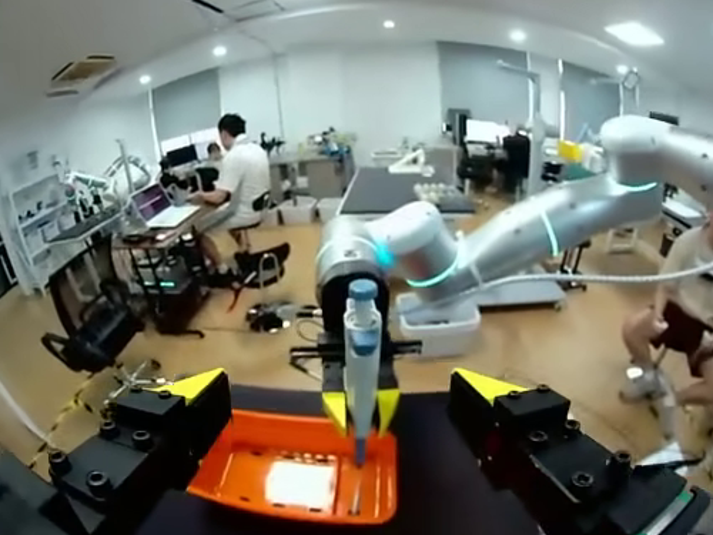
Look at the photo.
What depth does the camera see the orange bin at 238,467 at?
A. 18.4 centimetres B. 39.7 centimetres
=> B. 39.7 centimetres
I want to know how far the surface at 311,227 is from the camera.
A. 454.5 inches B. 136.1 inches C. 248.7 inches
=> B. 136.1 inches
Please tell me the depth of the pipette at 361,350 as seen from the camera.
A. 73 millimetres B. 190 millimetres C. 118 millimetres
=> B. 190 millimetres
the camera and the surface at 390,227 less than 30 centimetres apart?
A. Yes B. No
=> B. No
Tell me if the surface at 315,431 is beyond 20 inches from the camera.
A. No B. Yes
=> A. No
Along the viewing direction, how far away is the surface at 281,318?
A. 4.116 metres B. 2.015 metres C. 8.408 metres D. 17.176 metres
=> B. 2.015 metres
